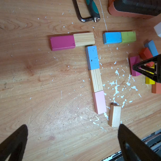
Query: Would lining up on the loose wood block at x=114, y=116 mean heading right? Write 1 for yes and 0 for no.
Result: 1
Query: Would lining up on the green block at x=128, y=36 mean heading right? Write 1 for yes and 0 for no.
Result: 1
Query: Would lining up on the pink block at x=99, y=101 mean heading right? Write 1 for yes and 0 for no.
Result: 1
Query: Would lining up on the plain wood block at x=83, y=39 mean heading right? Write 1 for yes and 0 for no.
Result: 1
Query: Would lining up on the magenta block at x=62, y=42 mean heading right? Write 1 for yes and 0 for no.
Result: 0
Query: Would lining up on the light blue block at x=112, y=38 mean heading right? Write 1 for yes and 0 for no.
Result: 1
